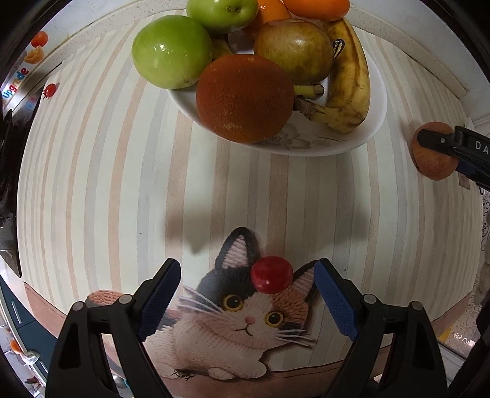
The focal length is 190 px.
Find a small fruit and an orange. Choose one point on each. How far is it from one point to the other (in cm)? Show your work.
Small fruit: at (272, 275), depth ≈ 12.3 cm
Orange: at (243, 98), depth ≈ 7.5 cm
Gap across the image ≈ 9.7 cm
Depth gap = 12.3 − 7.5 = 4.8 cm
Distance = √(gap across the image² + depth gap²) = √(9.7² + 4.8²) = 10.8 cm
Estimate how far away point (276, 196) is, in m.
0.145
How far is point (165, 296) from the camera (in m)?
0.086
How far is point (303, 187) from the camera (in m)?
0.146
